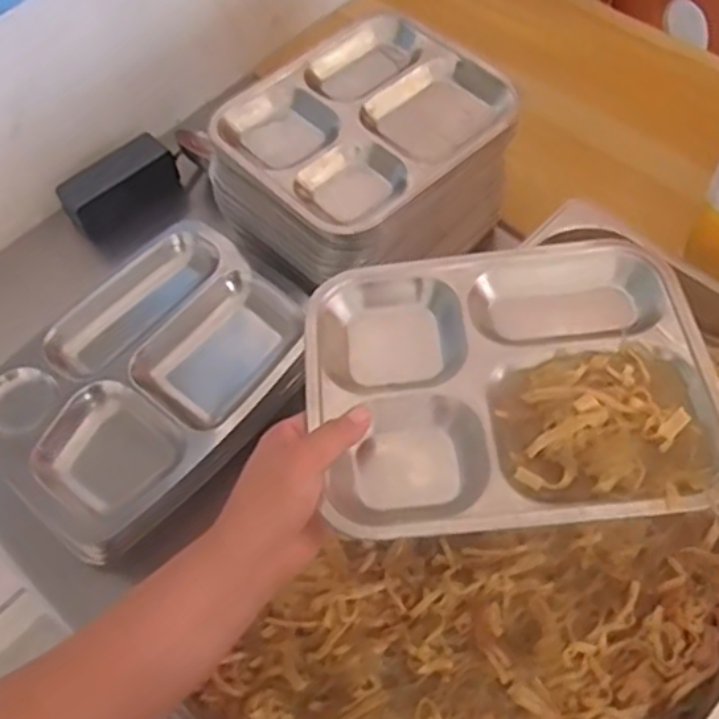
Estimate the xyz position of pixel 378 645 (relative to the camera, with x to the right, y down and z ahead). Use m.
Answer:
(0.013, 0.197, 0.542)

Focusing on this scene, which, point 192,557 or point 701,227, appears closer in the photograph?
point 192,557

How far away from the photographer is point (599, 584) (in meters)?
0.569

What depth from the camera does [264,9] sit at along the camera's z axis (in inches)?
39.34

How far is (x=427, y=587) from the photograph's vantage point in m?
0.566

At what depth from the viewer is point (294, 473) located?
0.449 m

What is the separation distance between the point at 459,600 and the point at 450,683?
0.183 ft

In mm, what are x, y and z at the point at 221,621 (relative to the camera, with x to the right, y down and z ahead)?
(-75, 142, 425)

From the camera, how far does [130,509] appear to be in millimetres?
612

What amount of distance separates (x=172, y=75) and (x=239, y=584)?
0.727 metres

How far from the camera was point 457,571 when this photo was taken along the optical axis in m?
0.568

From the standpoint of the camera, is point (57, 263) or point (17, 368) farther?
point (57, 263)

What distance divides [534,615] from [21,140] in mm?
696

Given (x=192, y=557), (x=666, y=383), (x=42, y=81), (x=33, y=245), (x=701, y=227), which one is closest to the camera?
(x=192, y=557)

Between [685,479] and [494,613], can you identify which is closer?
[685,479]

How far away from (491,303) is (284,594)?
253mm

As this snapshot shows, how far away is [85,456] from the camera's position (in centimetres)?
66.3

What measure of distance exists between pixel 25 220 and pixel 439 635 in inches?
25.62

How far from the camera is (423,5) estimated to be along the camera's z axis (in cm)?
104.2

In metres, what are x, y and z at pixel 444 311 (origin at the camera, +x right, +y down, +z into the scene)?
(0.058, -0.033, 0.536)

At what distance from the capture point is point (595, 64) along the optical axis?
0.993 metres

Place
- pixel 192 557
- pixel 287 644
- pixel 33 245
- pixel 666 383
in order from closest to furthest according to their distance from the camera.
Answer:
pixel 192 557 → pixel 666 383 → pixel 287 644 → pixel 33 245

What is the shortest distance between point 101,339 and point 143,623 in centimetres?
36.9
